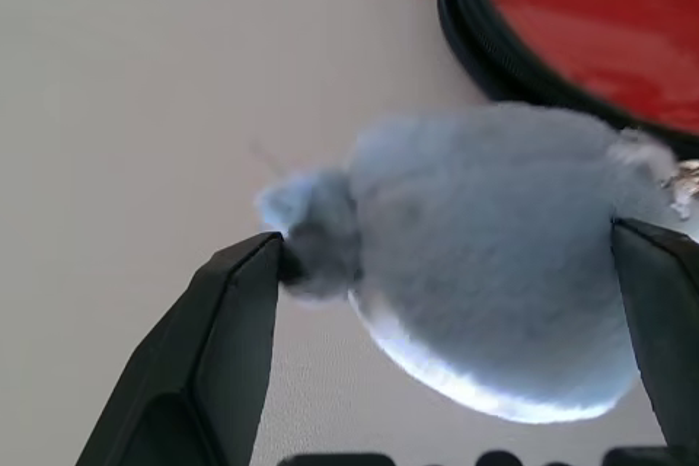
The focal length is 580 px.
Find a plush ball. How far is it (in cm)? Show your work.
Position in the image: (460, 229)
Edge pixels: (402, 365), (552, 109)
Size in the image = sqrt((552 - 402)^2 + (365 - 109)^2) = 297 px
True size: about 6.8 cm
Distance from the camera = focal length * true size / size in the image = 580 * 6.8 / 297 = 13.3 cm
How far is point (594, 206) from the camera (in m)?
0.124
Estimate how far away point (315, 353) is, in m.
0.168
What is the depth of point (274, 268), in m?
0.115
